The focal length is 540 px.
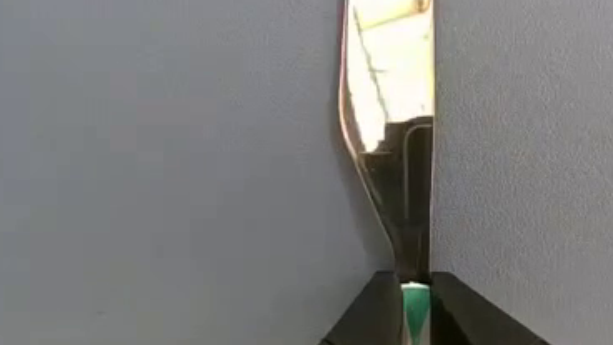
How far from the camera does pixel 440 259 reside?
10.0 cm

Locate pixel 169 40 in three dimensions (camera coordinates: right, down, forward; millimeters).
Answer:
(-25, -24, 105)

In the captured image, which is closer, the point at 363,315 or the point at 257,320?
the point at 363,315

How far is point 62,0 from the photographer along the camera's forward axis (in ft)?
0.351

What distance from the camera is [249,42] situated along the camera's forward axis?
0.103 metres

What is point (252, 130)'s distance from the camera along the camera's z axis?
0.339 ft

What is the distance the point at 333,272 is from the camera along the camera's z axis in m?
0.101

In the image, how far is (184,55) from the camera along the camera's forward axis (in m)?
0.104

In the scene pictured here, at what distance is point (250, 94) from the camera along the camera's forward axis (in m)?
0.103

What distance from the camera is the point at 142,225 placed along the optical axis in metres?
0.106

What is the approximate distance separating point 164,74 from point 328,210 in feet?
0.130

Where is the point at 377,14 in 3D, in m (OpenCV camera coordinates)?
(0.013, -0.028, 0.099)

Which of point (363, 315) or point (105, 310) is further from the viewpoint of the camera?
point (105, 310)

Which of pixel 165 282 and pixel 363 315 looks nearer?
pixel 363 315

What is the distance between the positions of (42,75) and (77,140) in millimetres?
13

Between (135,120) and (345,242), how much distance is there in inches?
1.78

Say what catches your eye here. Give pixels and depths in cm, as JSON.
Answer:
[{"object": "silver knife", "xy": [390, 79], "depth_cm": 9.9}]

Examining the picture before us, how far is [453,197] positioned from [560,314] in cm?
3.1
